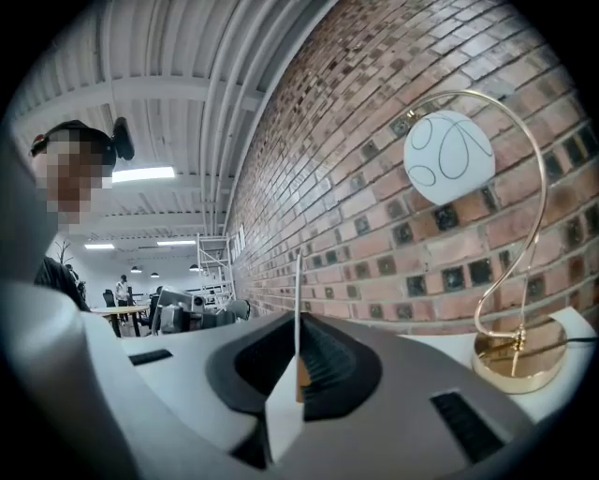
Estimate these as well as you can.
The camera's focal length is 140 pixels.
The 3D distance between the spot at pixel (392,252) and the spot at pixel (178,304) comes to 0.45 m.
From where the picture was taken, the spot at pixel (392,252) is about 0.30 m away.
The distance from the spot at pixel (373,127) to the spot at pixel (194,204) is 3.84 m.
From the spot at pixel (226,266) to the spot at pixel (168,261) it is 3.08 m.
The spot at pixel (168,261) appears at a camera distance of 3.61 m.
Comparing how far the spot at pixel (194,204) and the spot at pixel (178,304) are from the camera, the farther is the spot at pixel (194,204).
In the comparison between the spot at pixel (373,127) and the spot at pixel (226,266), the closer to the camera is the spot at pixel (373,127).
